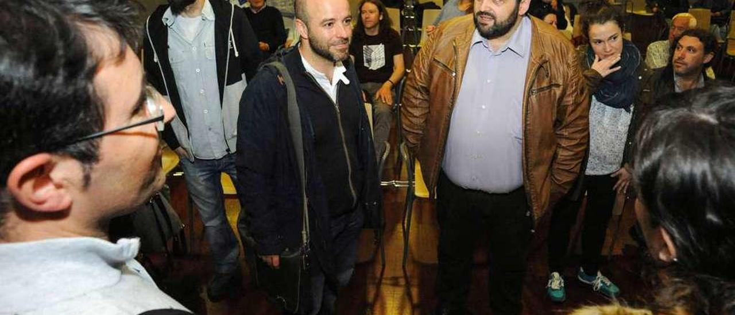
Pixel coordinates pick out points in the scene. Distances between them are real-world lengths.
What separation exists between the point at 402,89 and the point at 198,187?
1.86 m

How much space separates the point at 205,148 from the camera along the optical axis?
2521mm

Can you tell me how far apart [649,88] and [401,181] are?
201 cm

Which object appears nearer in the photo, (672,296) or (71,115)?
(71,115)

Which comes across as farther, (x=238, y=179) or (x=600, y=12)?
(x=600, y=12)

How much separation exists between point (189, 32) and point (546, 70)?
1.64m

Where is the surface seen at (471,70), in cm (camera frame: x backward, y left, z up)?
(-218, -45, 38)

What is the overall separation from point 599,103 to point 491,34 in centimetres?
78

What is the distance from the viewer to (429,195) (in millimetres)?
2748

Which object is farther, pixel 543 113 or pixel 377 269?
pixel 377 269

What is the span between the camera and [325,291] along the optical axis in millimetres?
2348

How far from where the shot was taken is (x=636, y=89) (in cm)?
246

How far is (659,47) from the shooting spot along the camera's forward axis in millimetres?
4305

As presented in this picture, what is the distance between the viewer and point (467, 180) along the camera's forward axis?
7.47 feet

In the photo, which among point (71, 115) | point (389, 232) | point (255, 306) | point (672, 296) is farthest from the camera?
point (389, 232)

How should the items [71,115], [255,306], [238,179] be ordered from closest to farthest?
[71,115] → [238,179] → [255,306]

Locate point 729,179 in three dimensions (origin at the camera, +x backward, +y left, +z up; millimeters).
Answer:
(-779, -568, -35)

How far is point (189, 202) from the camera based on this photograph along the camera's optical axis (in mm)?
3191

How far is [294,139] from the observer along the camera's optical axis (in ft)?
6.20

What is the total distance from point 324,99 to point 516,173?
0.93 m

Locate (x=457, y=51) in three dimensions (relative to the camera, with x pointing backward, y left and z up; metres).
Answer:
(-2.18, -0.40, 0.47)

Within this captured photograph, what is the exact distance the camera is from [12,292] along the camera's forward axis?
65cm

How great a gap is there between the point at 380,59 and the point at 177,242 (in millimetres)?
2275
